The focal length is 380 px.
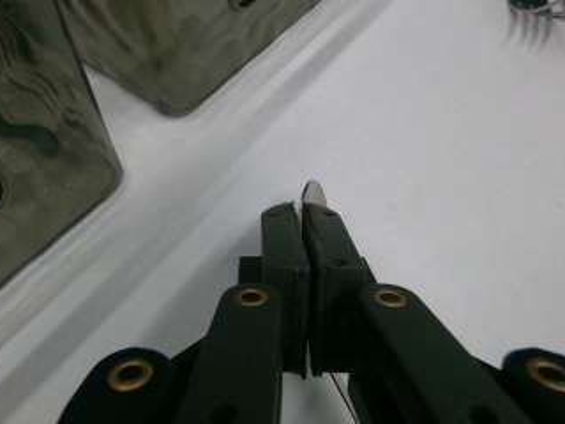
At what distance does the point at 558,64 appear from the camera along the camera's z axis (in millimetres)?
204

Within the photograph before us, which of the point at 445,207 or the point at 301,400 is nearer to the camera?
the point at 301,400

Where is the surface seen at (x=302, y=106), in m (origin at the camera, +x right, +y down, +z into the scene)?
(0.009, -0.046, 0.169)

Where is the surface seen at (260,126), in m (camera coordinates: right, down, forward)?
(-0.010, -0.036, 0.161)

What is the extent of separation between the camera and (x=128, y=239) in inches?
5.13

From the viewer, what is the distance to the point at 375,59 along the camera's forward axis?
0.190 meters

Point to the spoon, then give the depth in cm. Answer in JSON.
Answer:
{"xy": [313, 189], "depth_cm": 14.5}

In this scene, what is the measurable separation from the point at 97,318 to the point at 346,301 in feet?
0.267

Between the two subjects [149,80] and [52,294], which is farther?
[149,80]

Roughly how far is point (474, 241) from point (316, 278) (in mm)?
92

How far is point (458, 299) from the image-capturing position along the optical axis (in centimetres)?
13.4

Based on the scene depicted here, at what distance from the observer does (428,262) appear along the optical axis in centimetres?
13.9

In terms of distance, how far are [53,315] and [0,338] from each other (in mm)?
16

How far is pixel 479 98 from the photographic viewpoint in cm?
18.5

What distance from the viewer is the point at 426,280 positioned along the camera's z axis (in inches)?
5.35

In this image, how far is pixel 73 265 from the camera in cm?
12.3

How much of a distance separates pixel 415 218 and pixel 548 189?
6.1 cm

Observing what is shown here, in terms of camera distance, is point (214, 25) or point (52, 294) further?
point (214, 25)
